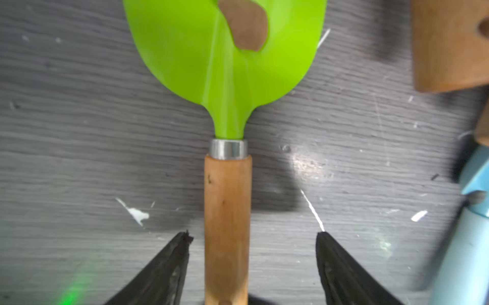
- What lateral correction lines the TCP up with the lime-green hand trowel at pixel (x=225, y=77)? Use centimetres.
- Just about 0.9 cm left.
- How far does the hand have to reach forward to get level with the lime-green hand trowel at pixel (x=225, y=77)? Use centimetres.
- I'd say 0.7 cm.
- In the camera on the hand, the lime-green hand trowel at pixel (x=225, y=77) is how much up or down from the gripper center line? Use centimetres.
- A correction of 8.1 cm up.
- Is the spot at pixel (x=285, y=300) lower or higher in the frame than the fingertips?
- The spot at pixel (x=285, y=300) is lower in the frame.
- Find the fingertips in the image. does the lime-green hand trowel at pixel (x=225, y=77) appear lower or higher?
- In the image, the lime-green hand trowel at pixel (x=225, y=77) appears higher than the fingertips.
